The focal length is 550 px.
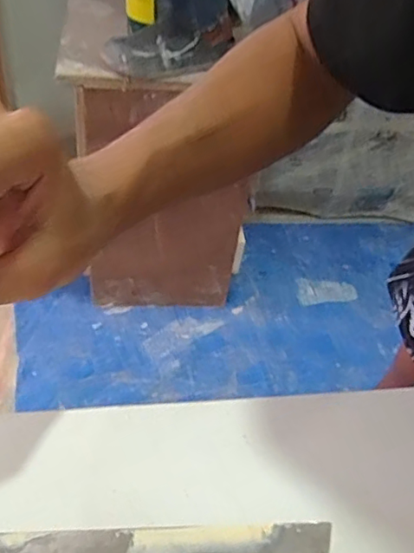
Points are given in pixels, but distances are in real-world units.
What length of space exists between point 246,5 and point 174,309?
78.4 cm

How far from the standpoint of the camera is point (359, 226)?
2.034m

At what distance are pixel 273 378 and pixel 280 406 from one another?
1118mm

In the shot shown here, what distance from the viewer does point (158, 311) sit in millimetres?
1567

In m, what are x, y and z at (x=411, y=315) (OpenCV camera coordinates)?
(0.256, 0.054, 0.710)

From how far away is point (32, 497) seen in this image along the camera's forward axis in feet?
0.874

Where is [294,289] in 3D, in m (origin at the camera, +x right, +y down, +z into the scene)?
(0.264, 0.049, 1.720)

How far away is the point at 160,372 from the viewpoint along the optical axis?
1406mm

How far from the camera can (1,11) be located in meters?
1.894

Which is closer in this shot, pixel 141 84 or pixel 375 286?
pixel 141 84

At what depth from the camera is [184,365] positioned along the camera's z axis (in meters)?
1.431

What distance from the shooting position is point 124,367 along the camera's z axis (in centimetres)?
139.8

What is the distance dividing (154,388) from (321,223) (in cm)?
95.5

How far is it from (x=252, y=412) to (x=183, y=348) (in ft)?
3.805

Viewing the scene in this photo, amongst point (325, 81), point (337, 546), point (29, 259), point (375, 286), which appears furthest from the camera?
point (375, 286)

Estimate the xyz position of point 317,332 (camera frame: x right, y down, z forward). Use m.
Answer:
(0.310, 0.167, 1.574)

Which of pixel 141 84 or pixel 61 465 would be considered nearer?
pixel 61 465

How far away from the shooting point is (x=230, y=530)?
0.184m

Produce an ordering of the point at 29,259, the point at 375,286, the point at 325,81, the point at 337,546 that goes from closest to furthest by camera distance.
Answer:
the point at 29,259, the point at 337,546, the point at 325,81, the point at 375,286

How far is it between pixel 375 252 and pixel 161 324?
0.797m

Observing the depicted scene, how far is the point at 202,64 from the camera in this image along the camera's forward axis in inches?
47.42

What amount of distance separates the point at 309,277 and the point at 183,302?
0.436 meters
